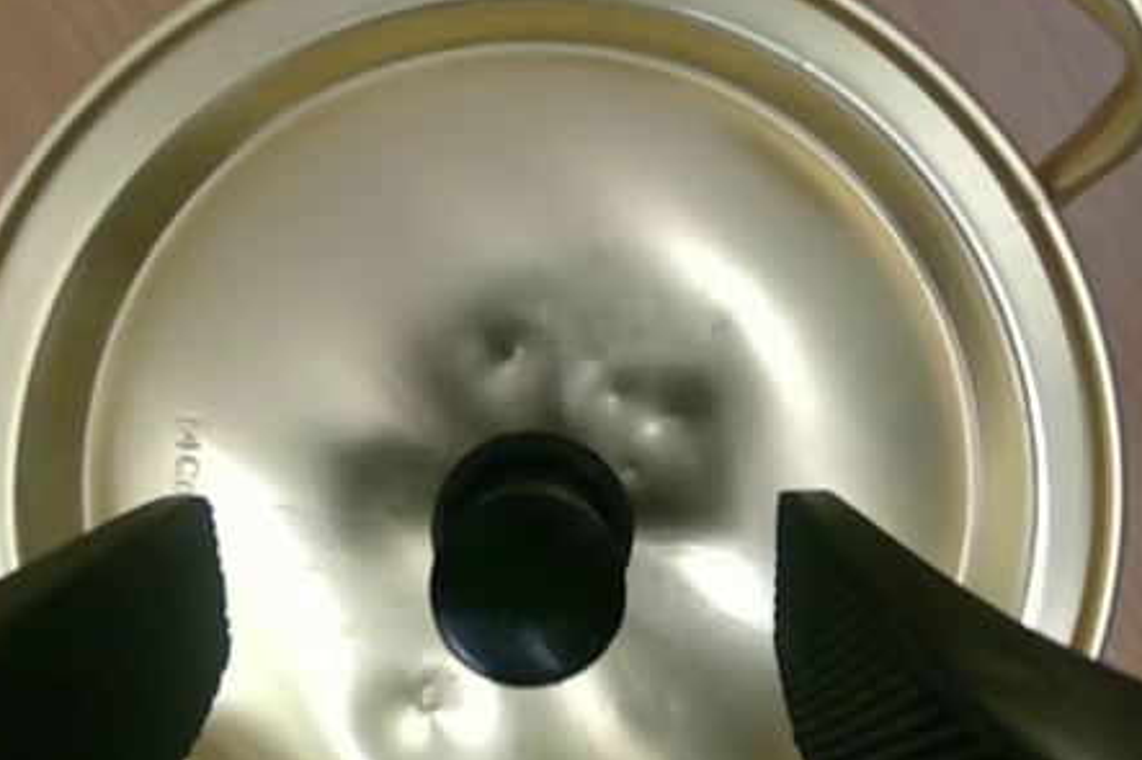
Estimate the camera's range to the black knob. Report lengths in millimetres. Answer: Its depth is about 116 mm.
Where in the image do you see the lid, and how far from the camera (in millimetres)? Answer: (540,230), 148 mm
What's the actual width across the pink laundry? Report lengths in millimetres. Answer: The camera can't see the pink laundry from here.
